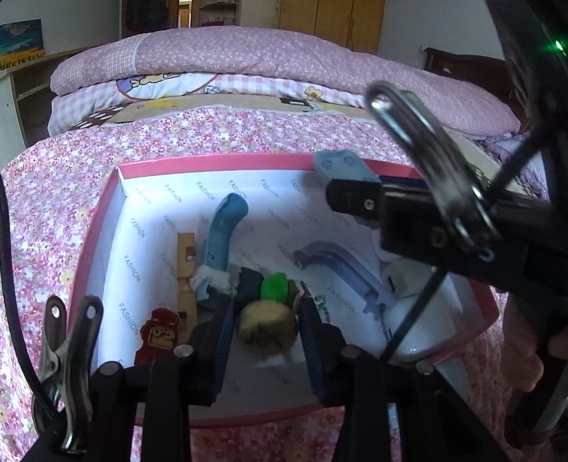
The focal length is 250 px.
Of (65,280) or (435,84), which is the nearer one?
(65,280)

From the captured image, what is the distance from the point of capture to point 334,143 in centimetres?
36.2

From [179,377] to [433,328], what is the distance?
148 mm

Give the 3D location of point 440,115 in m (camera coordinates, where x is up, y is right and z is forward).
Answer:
(0.428, 0.585, 0.715)

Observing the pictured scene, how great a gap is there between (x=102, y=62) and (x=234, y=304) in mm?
705

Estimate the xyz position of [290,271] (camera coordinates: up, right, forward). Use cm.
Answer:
(-2.7, 0.4, 16.2)

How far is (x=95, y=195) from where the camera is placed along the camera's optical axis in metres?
0.18

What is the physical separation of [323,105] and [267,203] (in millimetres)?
534

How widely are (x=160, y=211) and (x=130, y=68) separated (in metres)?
0.56

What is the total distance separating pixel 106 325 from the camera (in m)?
0.11

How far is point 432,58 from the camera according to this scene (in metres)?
1.47

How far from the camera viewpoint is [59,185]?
0.20 m

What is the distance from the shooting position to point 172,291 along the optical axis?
136 millimetres

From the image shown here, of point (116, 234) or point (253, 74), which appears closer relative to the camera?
point (116, 234)

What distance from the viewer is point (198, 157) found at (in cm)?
17.9

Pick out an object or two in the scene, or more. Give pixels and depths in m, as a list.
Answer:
- wooden disc (267,330): 0.108 m
- pink box (90,255): 0.115 m

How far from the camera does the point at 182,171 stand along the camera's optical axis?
0.595 ft

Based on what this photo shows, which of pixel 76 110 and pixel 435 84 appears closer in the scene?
pixel 76 110
